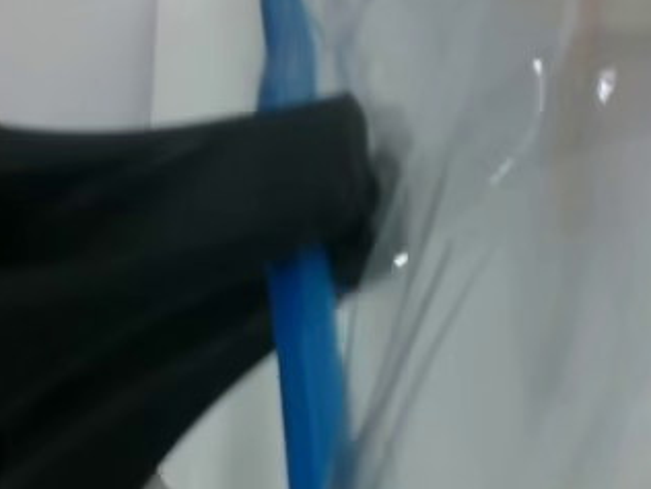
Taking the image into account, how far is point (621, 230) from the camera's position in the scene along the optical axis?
0.30 m

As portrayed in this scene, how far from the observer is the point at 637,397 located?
0.961ft

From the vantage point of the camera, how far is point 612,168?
0.31 m

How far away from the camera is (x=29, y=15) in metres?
0.77

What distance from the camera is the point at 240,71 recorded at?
617 mm

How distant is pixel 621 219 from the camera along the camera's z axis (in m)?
0.30

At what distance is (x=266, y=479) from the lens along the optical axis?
57.1 cm

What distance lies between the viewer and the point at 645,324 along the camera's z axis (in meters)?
0.29

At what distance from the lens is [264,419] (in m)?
0.57
